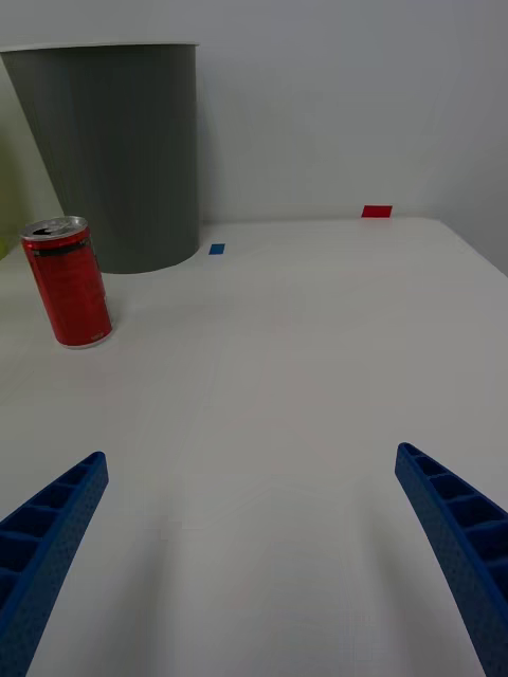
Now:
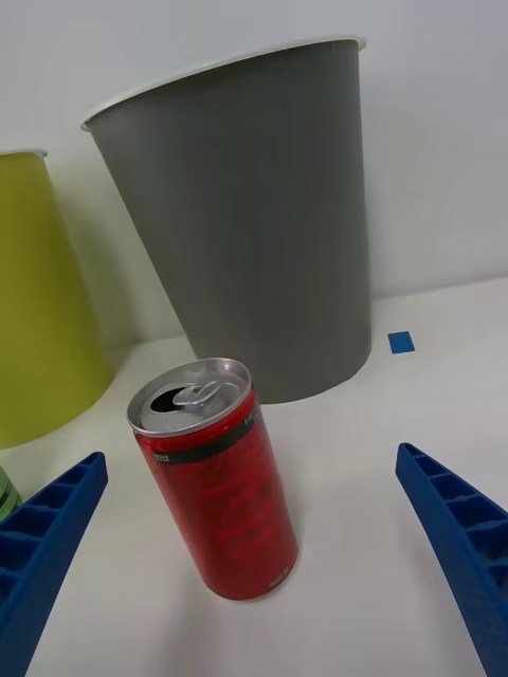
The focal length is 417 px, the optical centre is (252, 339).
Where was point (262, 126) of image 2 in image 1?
[119, 88]
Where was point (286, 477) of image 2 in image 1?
[117, 306]
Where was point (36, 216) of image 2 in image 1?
out of view
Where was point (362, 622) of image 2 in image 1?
[133, 353]
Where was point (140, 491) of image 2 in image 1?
[23, 309]
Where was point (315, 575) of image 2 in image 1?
[118, 340]
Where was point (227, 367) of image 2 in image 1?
[77, 221]
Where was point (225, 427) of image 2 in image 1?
[69, 241]
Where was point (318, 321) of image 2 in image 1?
[153, 220]
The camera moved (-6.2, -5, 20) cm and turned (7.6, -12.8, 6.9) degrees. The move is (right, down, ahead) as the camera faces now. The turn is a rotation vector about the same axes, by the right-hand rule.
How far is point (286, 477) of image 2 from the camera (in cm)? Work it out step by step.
In image 1: (117, 306)
Lens distortion: small
Without the rotation = (117, 306) rotated by (-7.6, 12.8, -6.9) degrees = (215, 372)
Parallax in y = 372 - 477 = -105 px
Pixels from centre = 372 - 339 = 33 px
Depth = (focal length · move down - pixels from centre · move ahead) / parallax = (417 · (-5) - 33 · 20) / (-105) = (-2085 - 660) / (-105) = -2745 / (-105) = 26.1 cm
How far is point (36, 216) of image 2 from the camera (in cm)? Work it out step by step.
In image 1: out of view, so can't triangulate
Depth ≈ 34.3 cm
